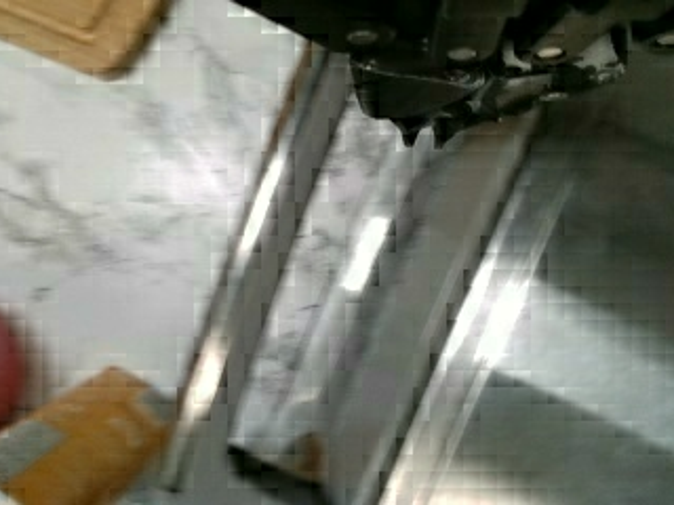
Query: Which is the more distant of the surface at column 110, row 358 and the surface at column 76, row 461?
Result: the surface at column 110, row 358
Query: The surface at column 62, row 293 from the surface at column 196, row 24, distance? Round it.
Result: 7 in
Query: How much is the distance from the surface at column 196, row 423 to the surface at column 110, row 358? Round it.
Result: 10 in
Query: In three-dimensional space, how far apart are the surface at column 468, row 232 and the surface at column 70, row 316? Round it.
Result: 12 in
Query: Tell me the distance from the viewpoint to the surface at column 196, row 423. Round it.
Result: 7 in
